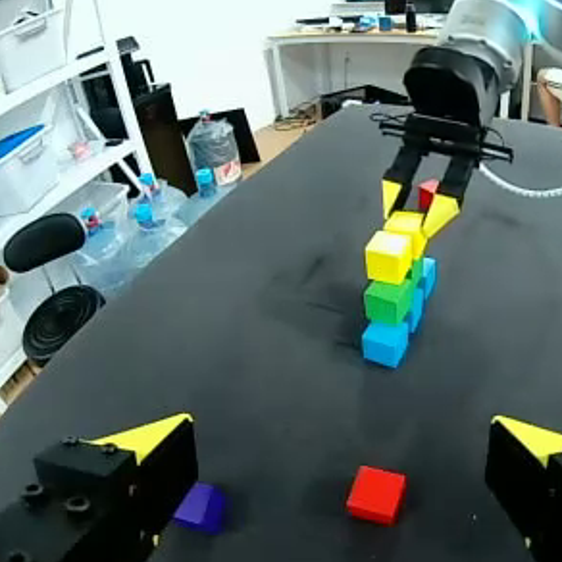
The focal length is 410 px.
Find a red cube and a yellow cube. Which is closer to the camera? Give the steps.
Red cube: pixel (374, 497), depth ≈ 22.8 cm
Yellow cube: pixel (387, 255), depth ≈ 32.0 cm
Compare the depths: 22.8 < 32.0
Answer: red cube
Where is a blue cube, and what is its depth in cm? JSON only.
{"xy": [383, 343], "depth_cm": 32.6}
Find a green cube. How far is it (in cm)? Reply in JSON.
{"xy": [387, 303], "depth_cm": 32.4}
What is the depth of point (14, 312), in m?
1.16
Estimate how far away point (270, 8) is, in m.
2.54
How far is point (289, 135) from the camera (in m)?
2.80
